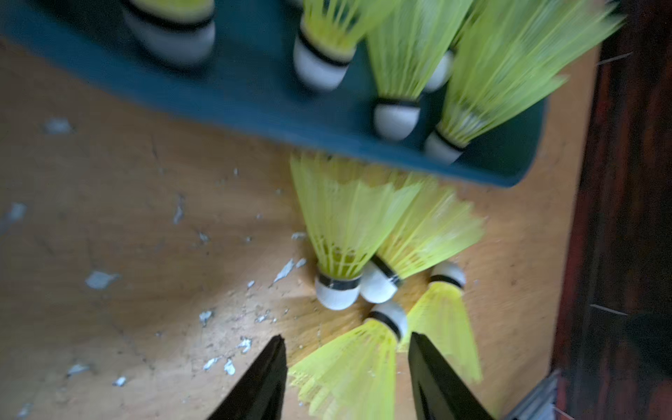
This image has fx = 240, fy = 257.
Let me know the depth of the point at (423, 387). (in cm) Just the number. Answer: 7.5
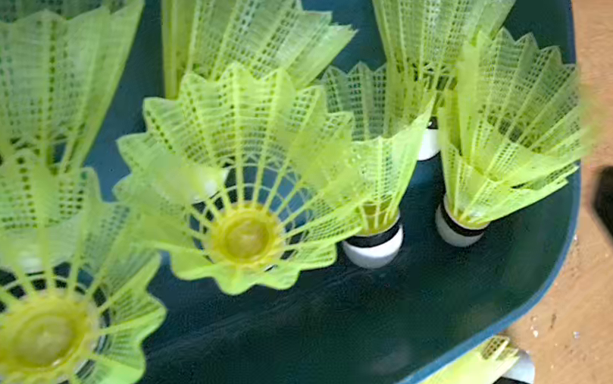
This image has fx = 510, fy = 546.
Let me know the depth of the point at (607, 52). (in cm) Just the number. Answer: 31.8
